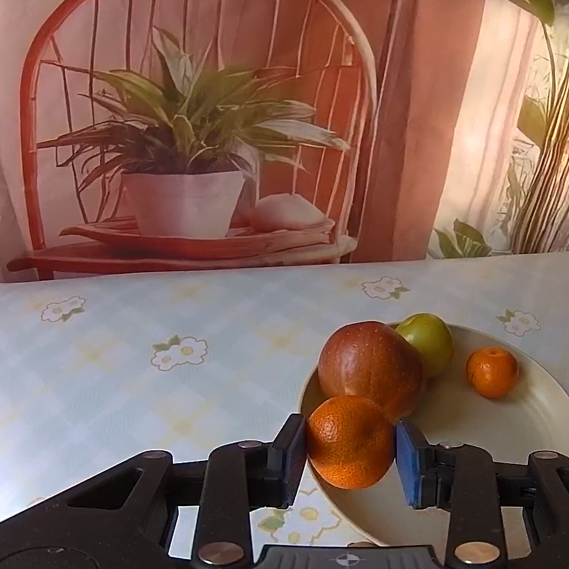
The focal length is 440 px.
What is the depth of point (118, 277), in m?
0.393
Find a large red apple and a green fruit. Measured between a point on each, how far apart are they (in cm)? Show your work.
Large red apple: pixel (369, 368), depth ~ 25.6 cm
Green fruit: pixel (426, 336), depth ~ 29.9 cm
Gap across the image ~ 4.5 cm
Depth gap = 29.9 - 25.6 = 4.3 cm
Total distance = sqrt(gap across the image**2 + depth gap**2) = sqrt(4.5**2 + 4.3**2) = 6.2 cm
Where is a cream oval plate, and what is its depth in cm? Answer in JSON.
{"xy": [544, 423], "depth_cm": 29.3}
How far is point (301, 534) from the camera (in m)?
0.222
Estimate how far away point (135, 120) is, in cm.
38.5
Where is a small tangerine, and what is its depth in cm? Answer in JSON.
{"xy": [493, 372], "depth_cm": 29.8}
